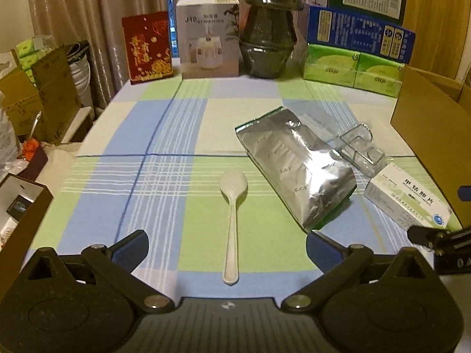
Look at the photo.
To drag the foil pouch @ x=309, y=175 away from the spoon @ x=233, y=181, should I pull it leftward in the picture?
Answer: no
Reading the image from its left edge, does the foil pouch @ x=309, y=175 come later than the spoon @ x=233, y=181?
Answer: yes
